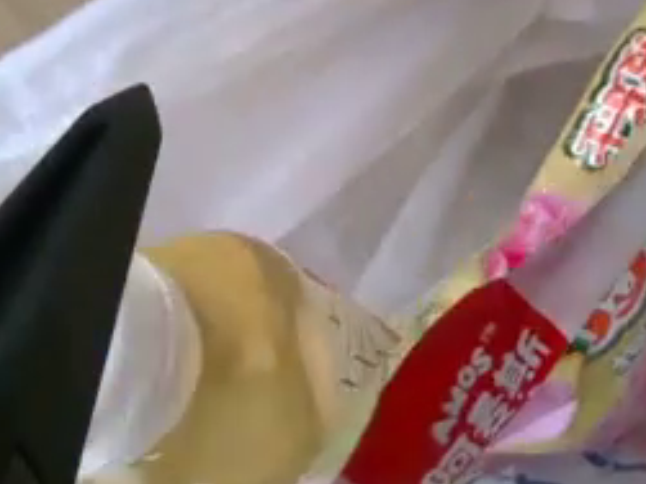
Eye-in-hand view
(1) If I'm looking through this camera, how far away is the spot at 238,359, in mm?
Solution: Roughly 162mm from the viewpoint.
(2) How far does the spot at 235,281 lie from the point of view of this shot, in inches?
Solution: The camera is 6.6in from the spot at 235,281.
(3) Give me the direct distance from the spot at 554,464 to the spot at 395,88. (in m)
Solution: Straight line: 0.134m.
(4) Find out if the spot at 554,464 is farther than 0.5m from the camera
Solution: No.
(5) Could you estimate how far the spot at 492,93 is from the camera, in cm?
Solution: It's roughly 30.0cm from the lens.
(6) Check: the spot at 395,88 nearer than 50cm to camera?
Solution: Yes.
